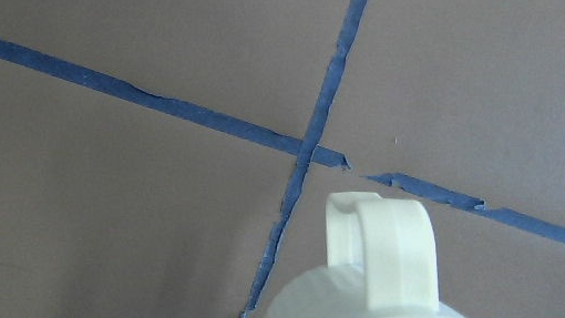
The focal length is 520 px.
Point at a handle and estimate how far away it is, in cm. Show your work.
Pixel: (379, 234)
Edges: (382, 198), (382, 308)
Apparent span = 308 − 198 = 110 px
True span ≈ 3.0 cm
Depth = focal length × true span / apparent span = 520 × 3.0 / 110 = 14.2 cm
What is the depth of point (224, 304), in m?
0.311
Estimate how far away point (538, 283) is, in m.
0.343
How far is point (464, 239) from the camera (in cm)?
33.0
